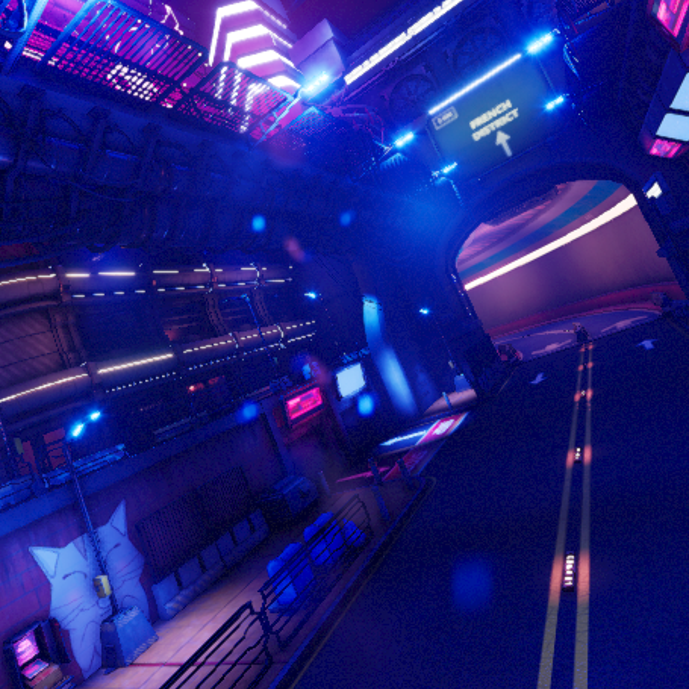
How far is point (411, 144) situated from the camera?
3427cm

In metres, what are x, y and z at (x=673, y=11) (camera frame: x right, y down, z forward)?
(8.73, -8.95, 12.96)

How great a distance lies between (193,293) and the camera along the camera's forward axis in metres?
28.3

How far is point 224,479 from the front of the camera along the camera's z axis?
58.9ft

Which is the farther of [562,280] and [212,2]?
[562,280]

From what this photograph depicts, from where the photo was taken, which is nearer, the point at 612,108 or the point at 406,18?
the point at 612,108

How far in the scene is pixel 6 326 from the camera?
1959cm

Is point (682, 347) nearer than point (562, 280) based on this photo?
Yes

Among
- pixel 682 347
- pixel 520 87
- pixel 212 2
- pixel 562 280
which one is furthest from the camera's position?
pixel 562 280

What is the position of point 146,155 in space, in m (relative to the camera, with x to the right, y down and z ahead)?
(-5.00, -4.78, 11.41)

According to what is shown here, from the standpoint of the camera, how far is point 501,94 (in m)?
30.7

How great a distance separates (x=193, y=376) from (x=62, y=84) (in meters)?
19.5

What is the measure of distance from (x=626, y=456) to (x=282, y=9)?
4719 centimetres

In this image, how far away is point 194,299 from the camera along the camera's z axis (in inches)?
1140

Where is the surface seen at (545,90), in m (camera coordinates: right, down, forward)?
(12.28, -15.75, 29.61)

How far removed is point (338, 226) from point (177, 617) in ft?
55.0

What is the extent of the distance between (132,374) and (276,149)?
1297cm

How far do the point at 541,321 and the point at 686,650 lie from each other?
196ft

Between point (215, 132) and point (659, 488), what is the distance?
14.2 meters

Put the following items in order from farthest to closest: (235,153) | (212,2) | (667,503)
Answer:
(212,2) → (235,153) → (667,503)

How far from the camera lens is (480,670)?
8221mm

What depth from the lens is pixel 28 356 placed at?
1980cm

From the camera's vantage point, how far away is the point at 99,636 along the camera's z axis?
13107 mm
